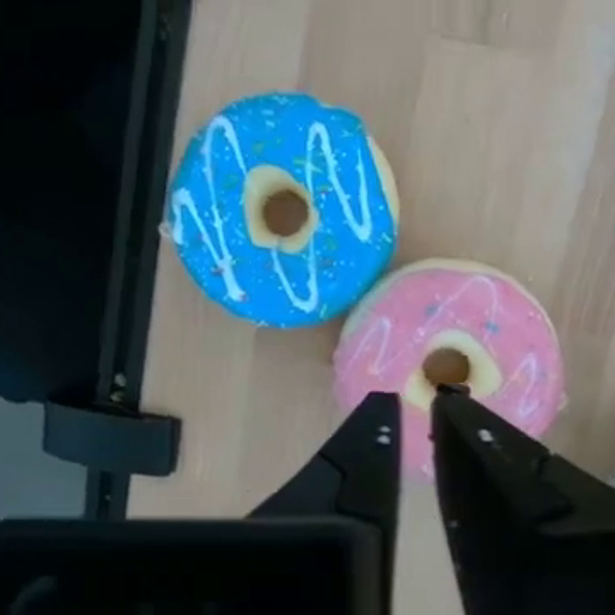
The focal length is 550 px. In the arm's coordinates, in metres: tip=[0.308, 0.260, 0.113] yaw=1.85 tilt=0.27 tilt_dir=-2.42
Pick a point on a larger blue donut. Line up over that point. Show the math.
Larger blue donut: pixel (281, 142)
Going straight down, the gripper lands at: (419, 335)
Offset right in the image: about -0.047 m
Offset up in the image: about 0.065 m
Image right, in the arm's axes = (cos(yaw), sin(yaw)) = (cos(1.85), sin(1.85)) = (-0.276, 0.961)
Image up, in the arm's axes = (-sin(yaw), cos(yaw)) = (-0.961, -0.276)
Move = offset right * image right + offset up * image up = -0.047 * (-0.276, 0.961) + 0.065 * (-0.961, -0.276) = (-0.049, -0.063) m
Goal = tip + move = (0.308, 0.260) + (-0.049, -0.063) = (0.259, 0.197) m
Distance to move = sqrt((-0.049)^2 + (-0.063)^2) = 0.080 m
Lined up already (within 0.02 m)? 0.080 >= 0.02, so no
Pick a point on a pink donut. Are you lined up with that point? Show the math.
Pink donut: pixel (451, 306)
Going straight down, the gripper lands at: (419, 335)
Offset right in the image: about 0.011 m
Offset up in the image: about 0.009 m
Image right, in the arm's axes = (cos(yaw), sin(yaw)) = (cos(1.85), sin(1.85)) = (-0.276, 0.961)
Image up, in the arm's axes = (-sin(yaw), cos(yaw)) = (-0.961, -0.276)
Move = offset right * image right + offset up * image up = 0.011 * (-0.276, 0.961) + 0.009 * (-0.961, -0.276) = (-0.012, 0.008) m
Goal = tip + move = (0.308, 0.260) + (-0.012, 0.008) = (0.296, 0.268) m
Distance to move = sqrt((-0.012)^2 + 0.008^2) = 0.014 m
Lined up (within 0.02 m)? 0.014 < 0.02, so yes
